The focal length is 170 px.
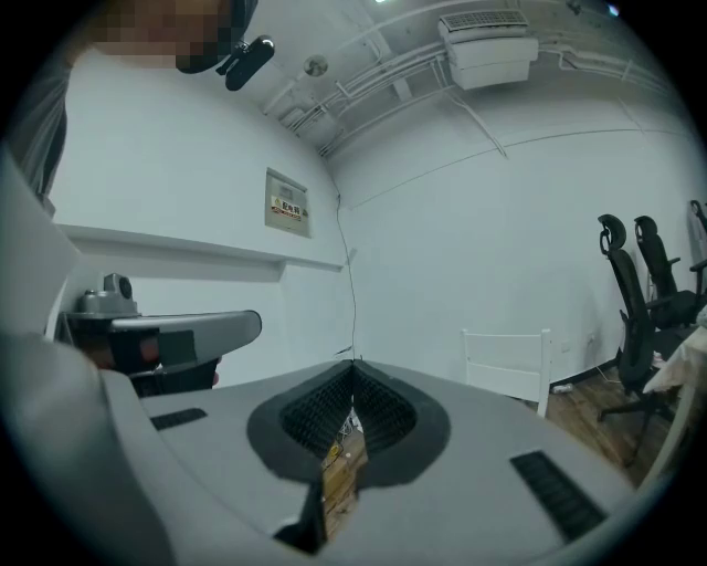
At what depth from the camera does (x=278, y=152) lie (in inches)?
44.86

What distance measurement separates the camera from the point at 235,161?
2.644ft

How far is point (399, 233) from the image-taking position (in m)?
1.40

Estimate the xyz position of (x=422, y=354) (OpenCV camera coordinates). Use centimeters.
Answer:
(58.4, 60.7, 128.0)

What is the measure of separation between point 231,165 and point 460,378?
2250mm

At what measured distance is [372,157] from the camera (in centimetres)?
151.5

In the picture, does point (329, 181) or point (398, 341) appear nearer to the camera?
point (398, 341)

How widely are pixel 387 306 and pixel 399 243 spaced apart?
56.5 cm

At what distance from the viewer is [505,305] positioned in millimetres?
958

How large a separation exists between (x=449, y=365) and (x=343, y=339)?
91.3 cm

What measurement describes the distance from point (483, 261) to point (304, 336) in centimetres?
140.0

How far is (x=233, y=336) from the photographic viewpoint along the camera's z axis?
0.10 metres

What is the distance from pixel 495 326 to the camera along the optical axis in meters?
0.99

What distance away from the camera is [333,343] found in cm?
128.8

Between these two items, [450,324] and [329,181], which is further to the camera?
[329,181]

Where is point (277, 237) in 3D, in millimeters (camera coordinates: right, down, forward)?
(-495, -297, 1023)

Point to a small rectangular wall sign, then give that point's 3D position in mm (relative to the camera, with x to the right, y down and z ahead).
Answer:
(288, 203), at (-505, -615, 1194)
